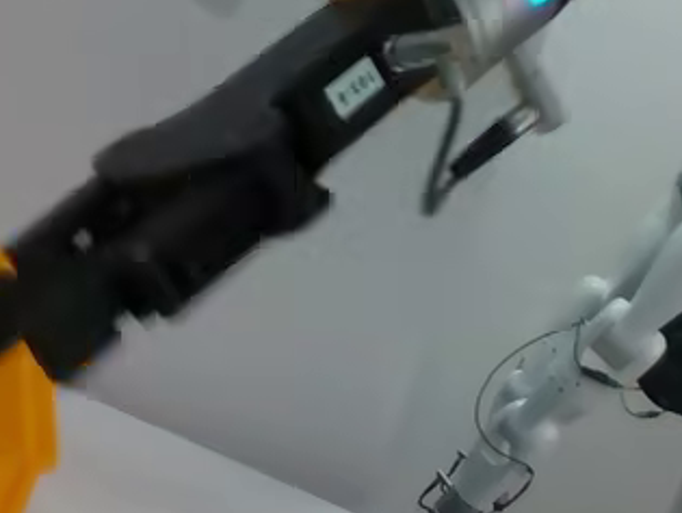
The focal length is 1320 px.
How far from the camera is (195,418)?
2.760ft

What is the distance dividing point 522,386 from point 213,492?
4.199 ft

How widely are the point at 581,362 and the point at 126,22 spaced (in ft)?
3.927

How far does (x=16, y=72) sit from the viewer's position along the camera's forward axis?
32.73 inches

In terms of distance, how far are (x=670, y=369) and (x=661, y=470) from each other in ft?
1.177

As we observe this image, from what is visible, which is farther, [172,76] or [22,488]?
[172,76]

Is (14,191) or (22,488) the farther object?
(14,191)

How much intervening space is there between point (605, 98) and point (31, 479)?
202.3 centimetres

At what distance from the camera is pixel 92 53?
0.827 m

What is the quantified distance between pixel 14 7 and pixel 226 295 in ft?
0.751

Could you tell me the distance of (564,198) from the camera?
94.40 inches

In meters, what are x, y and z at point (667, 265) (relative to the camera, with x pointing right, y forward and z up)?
(0.450, 1.855, -0.010)

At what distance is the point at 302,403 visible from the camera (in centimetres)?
83.7

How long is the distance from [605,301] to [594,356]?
17.6 centimetres

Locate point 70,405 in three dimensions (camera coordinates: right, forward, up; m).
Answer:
(-0.160, 0.785, -0.089)

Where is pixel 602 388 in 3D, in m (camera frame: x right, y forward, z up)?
(0.363, 1.876, -0.182)

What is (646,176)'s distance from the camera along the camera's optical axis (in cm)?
236.8

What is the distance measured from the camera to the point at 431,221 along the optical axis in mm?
822

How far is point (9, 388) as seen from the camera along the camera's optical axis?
1.600ft

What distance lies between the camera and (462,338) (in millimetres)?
2452
